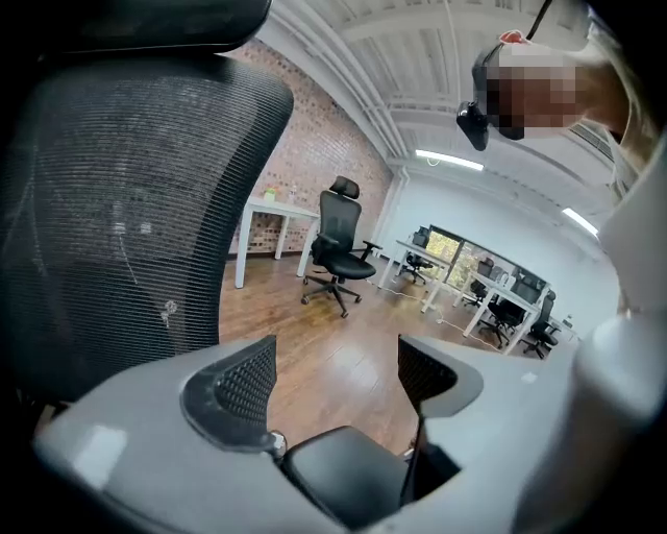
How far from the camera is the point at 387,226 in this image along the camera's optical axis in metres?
4.118

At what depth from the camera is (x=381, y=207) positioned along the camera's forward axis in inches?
165.63

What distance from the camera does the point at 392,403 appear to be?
27.89 inches

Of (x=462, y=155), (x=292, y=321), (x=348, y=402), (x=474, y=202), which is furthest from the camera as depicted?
(x=474, y=202)

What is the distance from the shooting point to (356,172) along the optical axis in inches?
105.99

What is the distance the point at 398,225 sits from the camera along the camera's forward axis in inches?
157.63

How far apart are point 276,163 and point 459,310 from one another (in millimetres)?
3671

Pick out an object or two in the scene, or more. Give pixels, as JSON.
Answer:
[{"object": "mesh backrest", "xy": [125, 208]}]

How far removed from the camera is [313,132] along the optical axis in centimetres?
166.0

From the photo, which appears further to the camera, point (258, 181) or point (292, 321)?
point (258, 181)

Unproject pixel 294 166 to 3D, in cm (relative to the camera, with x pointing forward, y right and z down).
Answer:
(171.8, -51.7, -117.1)

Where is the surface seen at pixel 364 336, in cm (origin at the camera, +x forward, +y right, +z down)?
(121.9, 22.8, 61.7)

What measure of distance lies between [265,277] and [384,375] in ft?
4.487

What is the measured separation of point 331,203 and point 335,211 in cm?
7.7

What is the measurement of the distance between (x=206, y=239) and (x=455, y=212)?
15.087ft

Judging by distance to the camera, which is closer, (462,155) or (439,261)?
(439,261)

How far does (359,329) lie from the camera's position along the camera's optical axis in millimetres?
1290

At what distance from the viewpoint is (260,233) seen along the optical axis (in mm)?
1751
